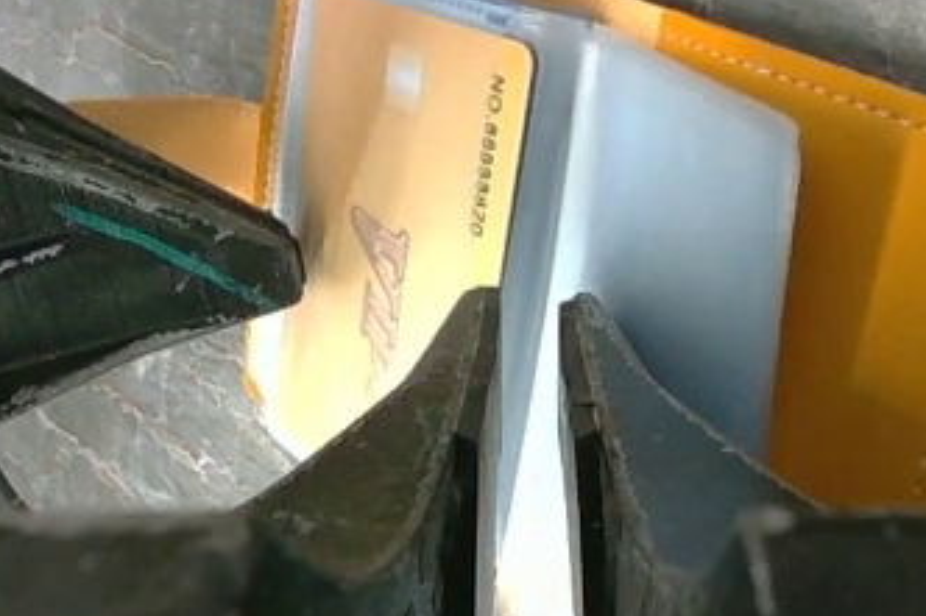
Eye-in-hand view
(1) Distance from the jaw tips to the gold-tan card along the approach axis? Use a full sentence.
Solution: Along the tool axis, the gold-tan card sits beyond the tool tip by 3.7 centimetres.
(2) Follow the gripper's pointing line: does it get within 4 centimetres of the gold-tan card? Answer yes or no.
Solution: Yes.
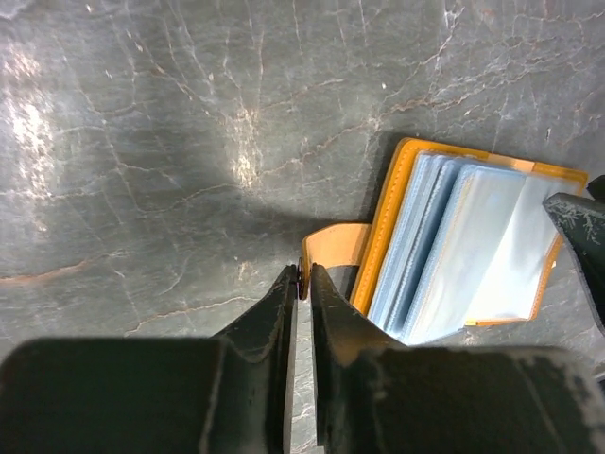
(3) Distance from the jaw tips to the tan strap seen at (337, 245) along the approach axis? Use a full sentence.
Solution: Along the tool axis, the tan strap seen at (337, 245) sits beyond the tool tip by 2.2 centimetres.
